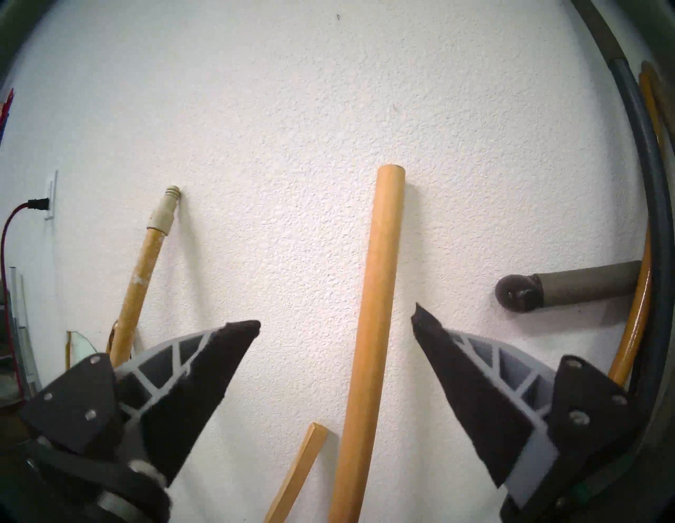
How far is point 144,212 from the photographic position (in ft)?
1.235

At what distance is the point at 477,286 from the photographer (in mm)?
267

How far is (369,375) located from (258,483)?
31.6 centimetres

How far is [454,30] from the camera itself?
257 mm

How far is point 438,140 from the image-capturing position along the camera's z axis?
0.888ft

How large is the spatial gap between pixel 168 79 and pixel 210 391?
495 mm

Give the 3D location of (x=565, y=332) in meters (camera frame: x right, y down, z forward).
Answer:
(0.258, 0.084, 0.243)

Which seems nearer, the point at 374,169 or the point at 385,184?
the point at 385,184

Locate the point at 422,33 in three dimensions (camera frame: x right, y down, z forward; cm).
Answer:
(10.7, -26.9, 26.7)

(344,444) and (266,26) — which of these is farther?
(266,26)

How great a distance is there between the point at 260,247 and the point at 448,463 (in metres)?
0.365

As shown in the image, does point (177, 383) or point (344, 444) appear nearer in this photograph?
point (177, 383)

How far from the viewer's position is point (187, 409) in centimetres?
6.7

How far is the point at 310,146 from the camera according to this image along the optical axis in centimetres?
30.6

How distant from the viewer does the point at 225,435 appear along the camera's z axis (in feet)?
1.167

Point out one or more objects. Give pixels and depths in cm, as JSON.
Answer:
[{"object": "thick yellow-tan dowel", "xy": [376, 310], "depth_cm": 23.6}, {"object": "white wall", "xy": [292, 110], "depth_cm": 31.0}]

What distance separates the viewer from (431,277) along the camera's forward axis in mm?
278

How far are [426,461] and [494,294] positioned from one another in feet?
0.742
